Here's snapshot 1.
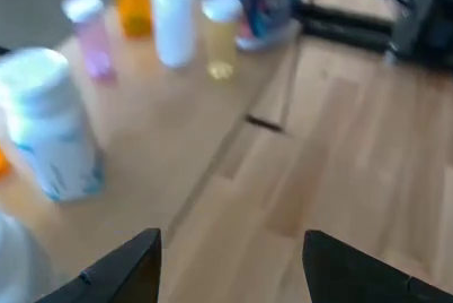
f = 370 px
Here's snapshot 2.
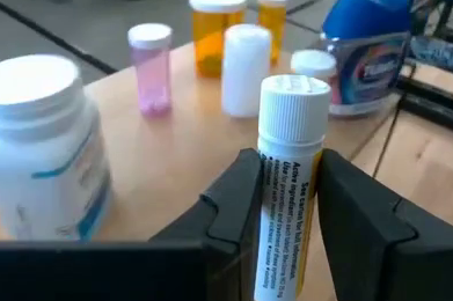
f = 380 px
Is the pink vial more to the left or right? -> Left
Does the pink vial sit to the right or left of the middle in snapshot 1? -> Left
